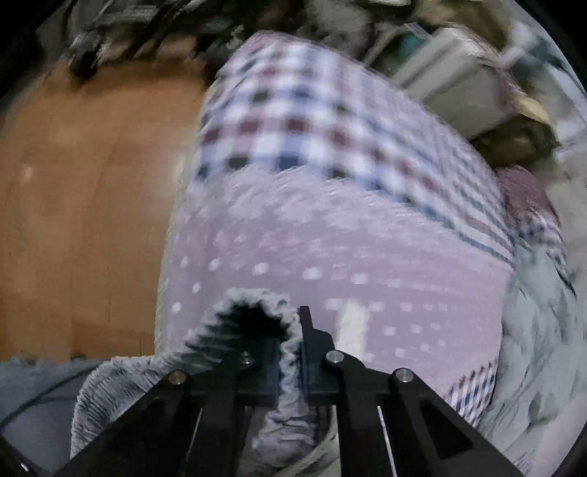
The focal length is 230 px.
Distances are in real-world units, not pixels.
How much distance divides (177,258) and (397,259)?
0.206m

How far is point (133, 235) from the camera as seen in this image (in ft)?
1.884

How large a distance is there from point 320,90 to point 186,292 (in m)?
0.257

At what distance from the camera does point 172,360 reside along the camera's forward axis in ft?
0.312

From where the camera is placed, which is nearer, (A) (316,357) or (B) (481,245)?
(A) (316,357)

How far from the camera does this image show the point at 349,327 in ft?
0.547

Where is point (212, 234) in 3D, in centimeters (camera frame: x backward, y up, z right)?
(-18.1, 1.6, -6.5)

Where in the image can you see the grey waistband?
(257,316)

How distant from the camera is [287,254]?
0.170 m

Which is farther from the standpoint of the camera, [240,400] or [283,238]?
[283,238]

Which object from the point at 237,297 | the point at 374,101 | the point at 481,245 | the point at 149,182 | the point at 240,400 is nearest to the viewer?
the point at 240,400

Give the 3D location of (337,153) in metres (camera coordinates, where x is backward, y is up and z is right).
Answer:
(-0.200, 0.097, 0.046)

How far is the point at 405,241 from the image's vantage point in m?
0.208

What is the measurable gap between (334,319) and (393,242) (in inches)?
3.74

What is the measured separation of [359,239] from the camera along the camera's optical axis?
0.610 feet

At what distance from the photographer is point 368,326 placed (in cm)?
17.2

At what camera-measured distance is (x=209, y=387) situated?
62 millimetres

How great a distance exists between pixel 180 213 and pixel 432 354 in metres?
0.311
